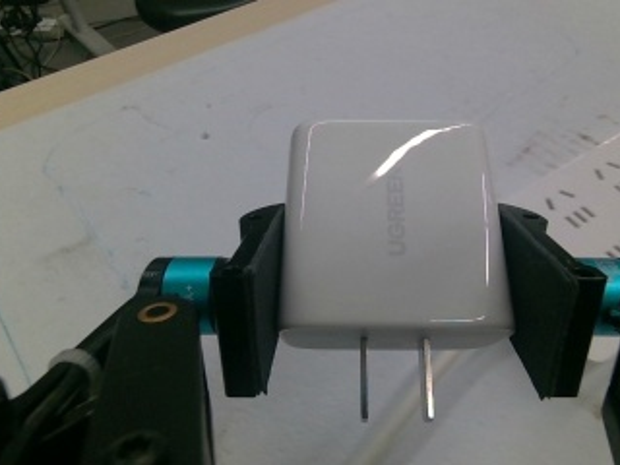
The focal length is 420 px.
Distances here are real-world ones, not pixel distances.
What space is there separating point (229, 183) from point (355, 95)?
0.404 feet

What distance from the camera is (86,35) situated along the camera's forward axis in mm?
1524

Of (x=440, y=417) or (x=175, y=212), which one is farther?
(x=175, y=212)

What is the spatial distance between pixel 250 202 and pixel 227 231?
0.024m

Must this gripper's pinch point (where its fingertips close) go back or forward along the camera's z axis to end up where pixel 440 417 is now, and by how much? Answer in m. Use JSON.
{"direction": "forward", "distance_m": 0.066}

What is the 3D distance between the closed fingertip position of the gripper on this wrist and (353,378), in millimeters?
99

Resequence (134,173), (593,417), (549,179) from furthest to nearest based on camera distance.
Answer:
(134,173)
(549,179)
(593,417)

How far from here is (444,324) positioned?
0.271ft

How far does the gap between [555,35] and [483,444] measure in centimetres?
37.4

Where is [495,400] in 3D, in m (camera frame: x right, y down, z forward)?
(0.083, 0.075, 0.180)

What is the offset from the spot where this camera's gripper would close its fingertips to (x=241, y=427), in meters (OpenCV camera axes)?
(-0.050, 0.076, 0.068)

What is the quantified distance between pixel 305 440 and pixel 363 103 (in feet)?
0.764

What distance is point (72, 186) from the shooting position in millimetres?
270

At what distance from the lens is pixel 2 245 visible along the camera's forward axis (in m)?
0.245

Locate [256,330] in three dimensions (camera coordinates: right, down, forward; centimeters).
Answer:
(-1.0, 1.8, 7.9)

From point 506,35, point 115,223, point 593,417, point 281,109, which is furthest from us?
point 506,35

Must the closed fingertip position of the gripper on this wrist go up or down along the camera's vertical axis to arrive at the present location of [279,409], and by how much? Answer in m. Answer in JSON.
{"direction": "down", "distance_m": 0.070}

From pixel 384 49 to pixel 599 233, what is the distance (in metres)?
0.240

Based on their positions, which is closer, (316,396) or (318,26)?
(316,396)

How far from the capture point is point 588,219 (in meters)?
0.201

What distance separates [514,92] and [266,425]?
299 mm

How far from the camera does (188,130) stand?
0.299m

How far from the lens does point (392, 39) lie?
366 millimetres

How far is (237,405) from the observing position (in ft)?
0.607

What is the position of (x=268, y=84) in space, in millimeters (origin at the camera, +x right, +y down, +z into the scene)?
(-32, -115, 329)

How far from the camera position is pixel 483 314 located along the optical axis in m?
0.083

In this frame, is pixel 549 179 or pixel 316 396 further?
pixel 549 179
